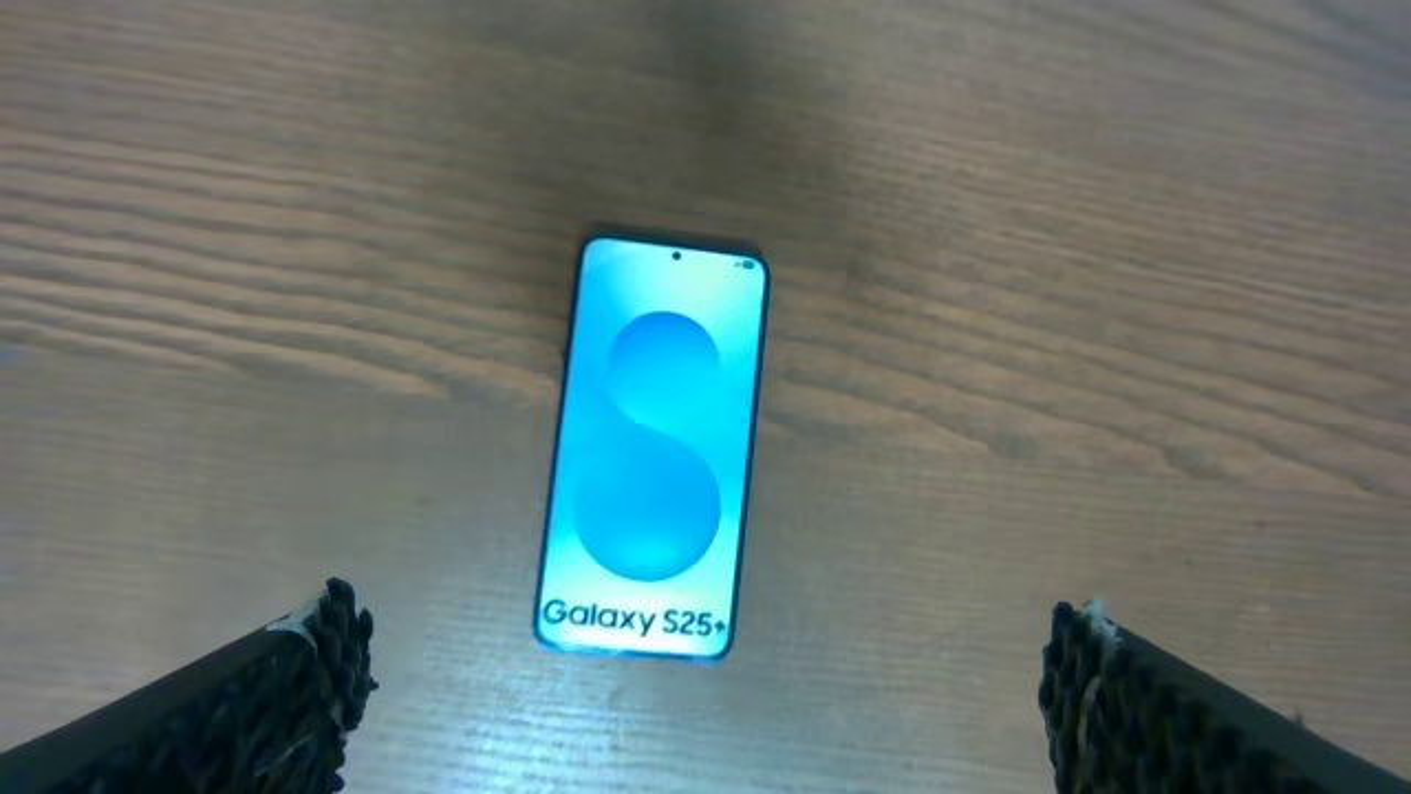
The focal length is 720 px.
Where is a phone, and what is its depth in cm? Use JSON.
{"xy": [653, 451], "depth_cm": 27.4}
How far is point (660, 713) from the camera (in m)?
0.275
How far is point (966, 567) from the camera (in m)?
0.294
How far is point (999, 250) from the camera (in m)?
0.307
